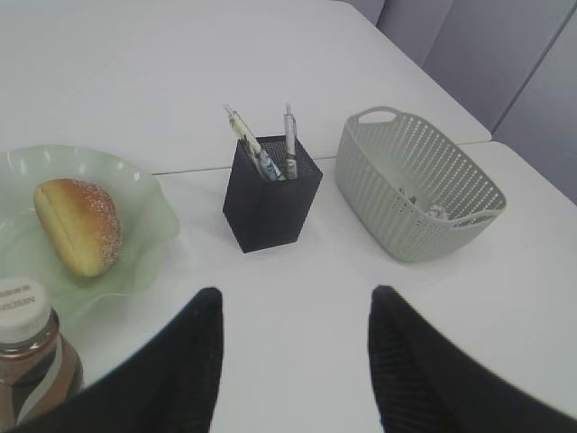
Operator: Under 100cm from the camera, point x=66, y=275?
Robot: yep
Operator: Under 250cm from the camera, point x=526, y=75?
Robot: yep
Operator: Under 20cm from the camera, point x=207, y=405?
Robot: yep
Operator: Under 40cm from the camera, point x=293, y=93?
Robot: nope
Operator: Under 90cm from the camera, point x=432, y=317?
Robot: yep
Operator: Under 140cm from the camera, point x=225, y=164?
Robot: yep
